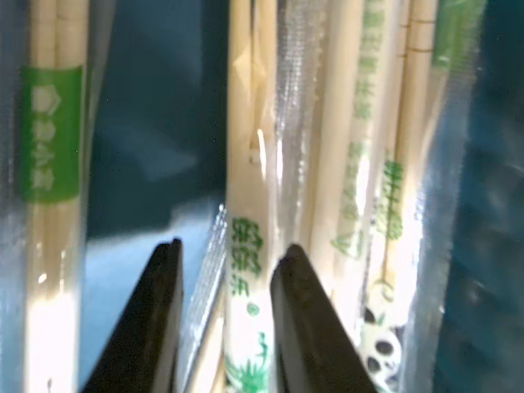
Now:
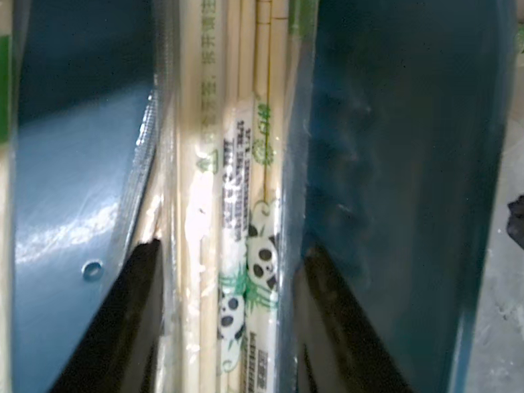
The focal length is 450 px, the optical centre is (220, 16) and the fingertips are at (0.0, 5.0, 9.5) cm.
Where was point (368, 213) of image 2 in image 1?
[518, 298]
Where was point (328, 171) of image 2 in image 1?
[471, 241]
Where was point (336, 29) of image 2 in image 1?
[501, 63]
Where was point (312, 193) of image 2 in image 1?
[452, 271]
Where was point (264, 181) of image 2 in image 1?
[387, 258]
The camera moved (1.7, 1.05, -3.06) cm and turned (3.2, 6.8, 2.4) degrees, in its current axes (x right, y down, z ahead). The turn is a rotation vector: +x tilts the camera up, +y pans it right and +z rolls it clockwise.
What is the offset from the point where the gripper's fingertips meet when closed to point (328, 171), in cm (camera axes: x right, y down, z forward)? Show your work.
Same point in image 1: (471, 241)
Lens distortion: small
Without the rotation = (471, 241) rotated by (-3.2, -6.8, -2.4) degrees = (420, 250)
Disparity in x = 420 - 328 = 92 px
Pixels from centre = 420 - 220 = 200 px
Depth = (focal length · move right - pixels from centre · move ahead) / disparity = (450 · 1.7 - 200 · (-3.06)) / 92 = (765 - (-612)) / 92 = 1377 / 92 = 15.0 cm
Right of the camera ≈ 3.6 cm
Down from the camera ≈ 4.8 cm
Offset = (right, down, depth) - fingertips = (3.6, 4.8, 15.0) - (0.0, 5.0, 9.5) = (3.6, -0.2, 5.5) cm
Between the fingers? no
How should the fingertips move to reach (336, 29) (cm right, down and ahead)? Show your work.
Same point in image 1: (501, 63)
Lens distortion: small
Without the rotation = (501, 63) rotated by (-3.2, -6.8, -2.4) degrees = (435, 75)
Disparity in x = 435 - 336 = 99 px
Pixels from centre = 435 - 220 = 215 px
Depth = (focal length · move right - pixels from centre · move ahead) / disparity = (450 · 1.7 - 215 · (-3.06)) / 99 = (765 - (-657.9)) / 99 = 1422.9 / 99 = 14.4 cm
Right of the camera = (x - centre x) · depth / focal length = (336 - 220) · 14.4 / 450 = 3.7 cm
Down from the camera = (y - centre y) · depth / focal length = (29 - 16) · 14.4 / 450 = 0.4 cm
Offset = (right, down, depth) - fingertips = (3.7, 0.4, 14.4) - (0.0, 5.0, 9.5) = (3.7, -4.6, 4.9) cm
Between the fingers? no
